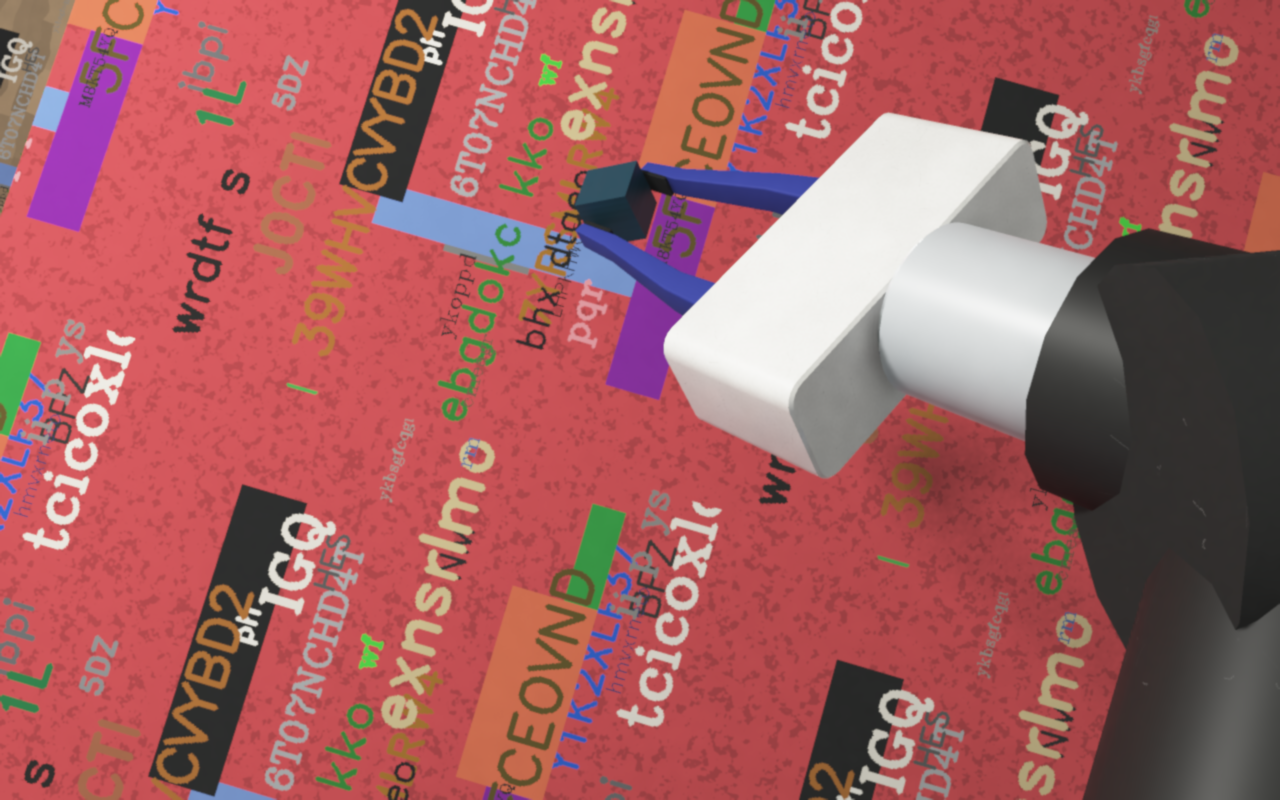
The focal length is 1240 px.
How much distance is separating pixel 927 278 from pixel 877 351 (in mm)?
30

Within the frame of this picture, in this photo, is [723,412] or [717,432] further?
[717,432]

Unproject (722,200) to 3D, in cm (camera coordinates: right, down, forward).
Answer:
(3.2, -7.7, 47.9)

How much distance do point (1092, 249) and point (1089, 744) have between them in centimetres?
25.8

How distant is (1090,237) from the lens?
0.658m

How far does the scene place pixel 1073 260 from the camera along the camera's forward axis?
1.134 feet

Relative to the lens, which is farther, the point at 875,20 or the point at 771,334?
the point at 875,20

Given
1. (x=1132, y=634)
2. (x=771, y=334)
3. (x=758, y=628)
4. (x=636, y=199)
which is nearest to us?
(x=1132, y=634)

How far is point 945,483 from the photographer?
0.645 meters

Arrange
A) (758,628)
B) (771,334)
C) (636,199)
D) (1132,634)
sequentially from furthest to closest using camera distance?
1. (758,628)
2. (636,199)
3. (771,334)
4. (1132,634)

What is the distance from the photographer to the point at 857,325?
0.369 meters

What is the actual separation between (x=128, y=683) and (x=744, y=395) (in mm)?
419

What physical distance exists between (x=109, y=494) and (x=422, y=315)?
0.615 ft

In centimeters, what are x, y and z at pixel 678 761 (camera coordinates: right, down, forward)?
(2.0, 18.5, 63.1)

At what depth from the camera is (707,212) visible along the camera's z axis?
0.659 meters

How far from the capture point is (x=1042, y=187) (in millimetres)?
661

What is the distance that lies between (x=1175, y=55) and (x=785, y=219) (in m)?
0.371

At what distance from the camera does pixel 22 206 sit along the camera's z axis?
660mm

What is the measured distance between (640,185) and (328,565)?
0.912ft

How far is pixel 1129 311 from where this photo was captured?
29.8cm

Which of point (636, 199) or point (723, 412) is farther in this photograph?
point (636, 199)

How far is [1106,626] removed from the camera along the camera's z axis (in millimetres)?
638

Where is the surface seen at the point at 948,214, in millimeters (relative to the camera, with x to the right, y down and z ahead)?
(96, -58, 384)
